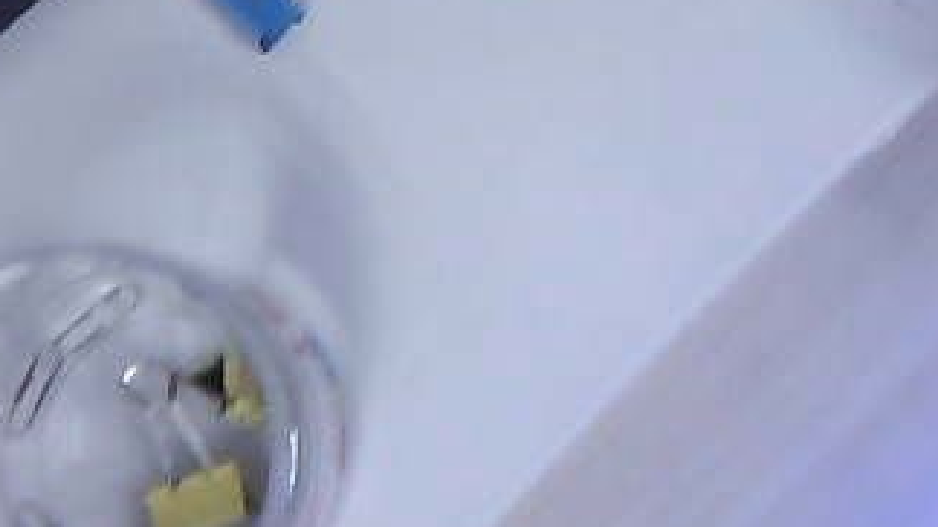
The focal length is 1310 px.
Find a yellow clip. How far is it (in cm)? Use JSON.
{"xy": [192, 508], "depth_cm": 34.7}
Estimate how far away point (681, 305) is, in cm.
36.1
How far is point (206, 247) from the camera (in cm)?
36.9
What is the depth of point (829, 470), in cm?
40.9
